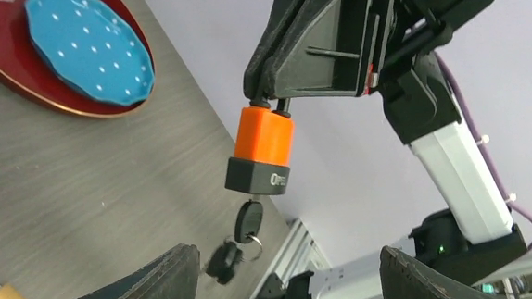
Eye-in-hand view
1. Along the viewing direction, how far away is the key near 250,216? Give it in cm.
approx. 19.4 cm
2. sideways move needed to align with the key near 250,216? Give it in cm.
left: 2.1 cm
